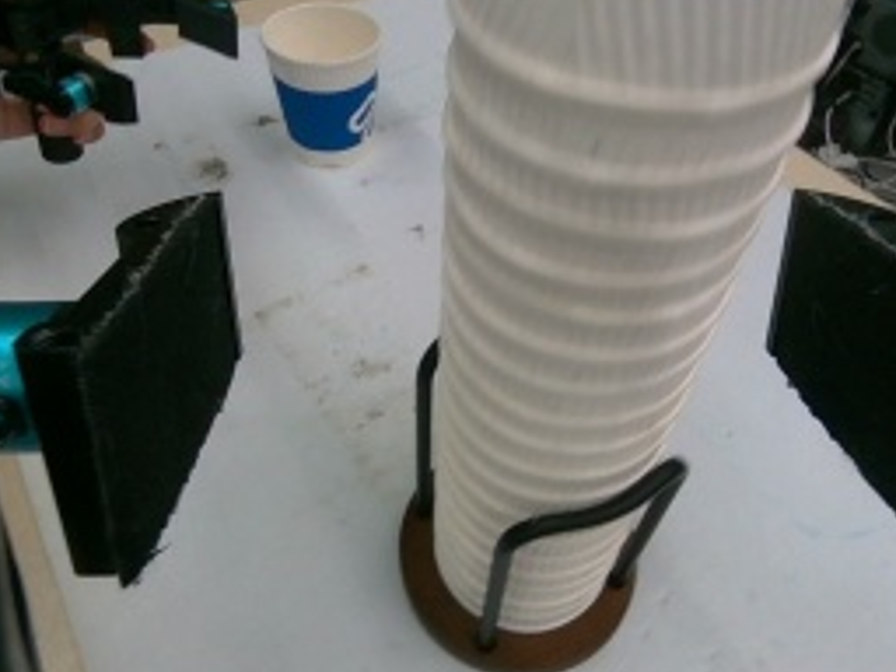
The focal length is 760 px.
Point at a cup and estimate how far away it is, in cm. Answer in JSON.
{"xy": [323, 36], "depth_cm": 51.6}
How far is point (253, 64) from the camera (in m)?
0.634
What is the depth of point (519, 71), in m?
0.135
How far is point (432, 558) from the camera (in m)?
0.336
